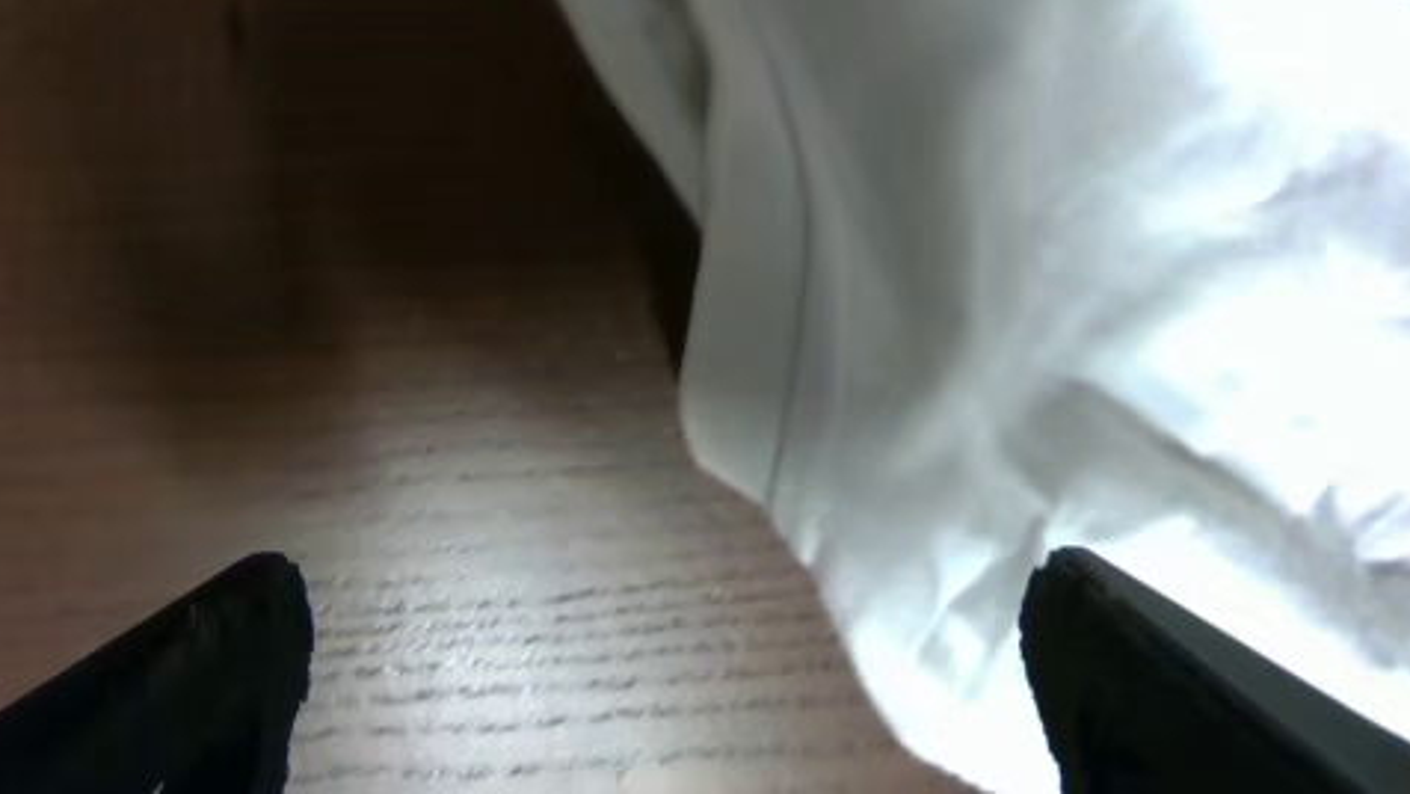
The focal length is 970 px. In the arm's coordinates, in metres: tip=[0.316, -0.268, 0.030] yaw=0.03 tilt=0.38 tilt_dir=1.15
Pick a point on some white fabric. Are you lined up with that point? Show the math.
White fabric: pixel (1147, 191)
Where the gripper would land: (615, 472)
Gap right in the image ≈ 0.070 m
Gap up in the image ≈ 0.040 m
Image right, in the arm's axes = (cos(yaw), sin(yaw)) = (cos(0.03), sin(0.03)) = (1.000, 0.030)
Image up, in the arm's axes = (-sin(yaw), cos(yaw)) = (-0.030, 1.000)
Move = gap right × image right + gap up × image up = 0.070 × (1.000, 0.030) + 0.040 × (-0.030, 1.000) = (0.069, 0.042) m
Target = tip + move = (0.316, -0.268) + (0.069, 0.042) = (0.385, -0.226) m
Length of the move = √(0.069² + 0.042²) = 0.081 m
Lined up (within 0.02 m)? 0.081 ≥ 0.02, so no
